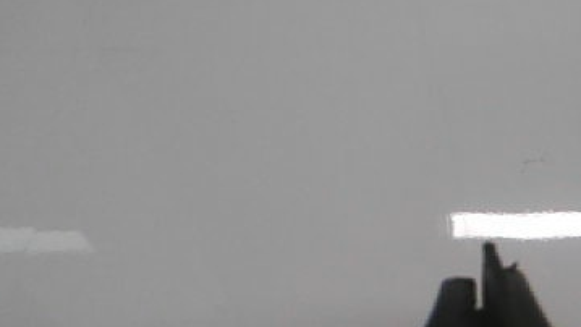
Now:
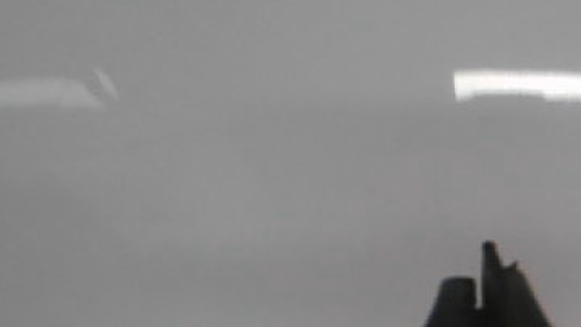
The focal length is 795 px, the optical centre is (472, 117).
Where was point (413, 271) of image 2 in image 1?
[390, 98]
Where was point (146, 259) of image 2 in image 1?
[104, 91]
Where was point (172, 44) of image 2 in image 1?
out of view
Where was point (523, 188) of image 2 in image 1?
[507, 10]
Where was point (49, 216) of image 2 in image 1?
[5, 47]
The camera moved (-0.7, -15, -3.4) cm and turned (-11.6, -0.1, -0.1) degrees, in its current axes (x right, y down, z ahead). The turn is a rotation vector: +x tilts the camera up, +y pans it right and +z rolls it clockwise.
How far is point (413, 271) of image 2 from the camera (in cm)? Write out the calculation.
In image 1: (390, 98)
Lens distortion: small
Corrected for the turn = (390, 98) rotated by (11.6, 0.1, 0.1) degrees = (389, -66)
Disparity in y = -66 - 271 = -337 px
Pixels from centre = -66 - 117 = -183 px
Depth = (focal length * move down - pixels from centre * move ahead) / disparity = (795 * (-15) - (-183) * (-3.4)) / (-337) = (-11925 - 622.2) / (-337) = -12547.2 / (-337) = 37.2 cm
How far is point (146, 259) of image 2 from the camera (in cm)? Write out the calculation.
In image 1: (104, 91)
Lens distortion: small
Corrected for the turn = (104, 91) rotated by (11.6, 0.1, 0.1) degrees = (96, -74)
Disparity in y = -74 - 259 = -333 px
Pixels from centre = -74 - 117 = -191 px
Depth = (focal length * move down - pixels from centre * move ahead) / disparity = (795 * (-15) - (-191) * (-3.4)) / (-333) = (-11925 - 649.4) / (-333) = -12574.4 / (-333) = 37.8 cm
